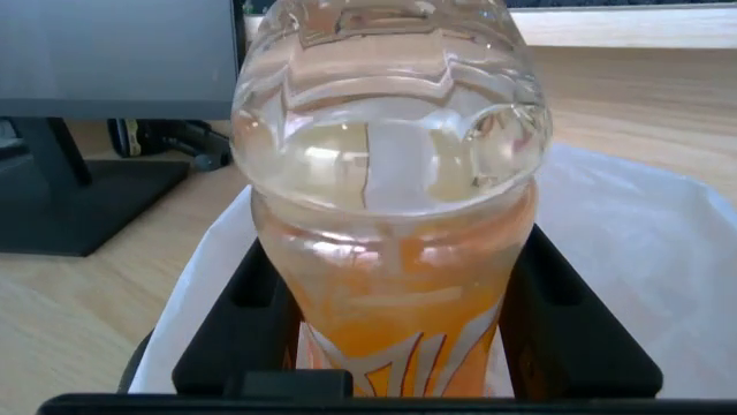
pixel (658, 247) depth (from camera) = 140 millimeters.
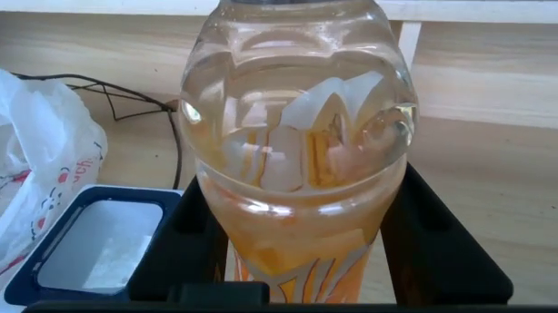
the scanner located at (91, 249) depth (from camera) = 199 millimeters.
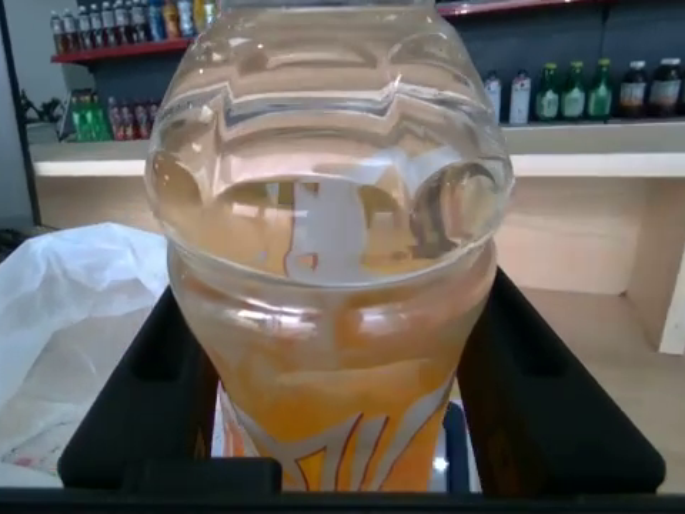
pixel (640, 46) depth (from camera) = 1675 millimeters.
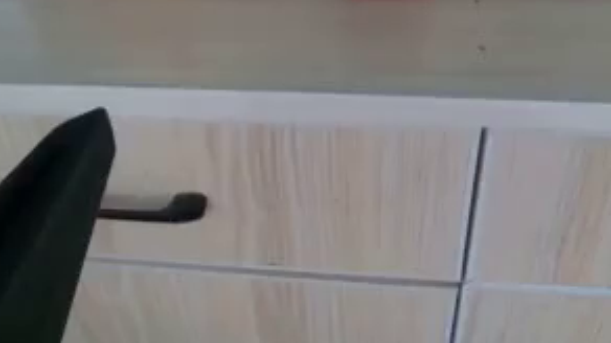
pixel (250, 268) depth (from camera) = 465 millimeters.
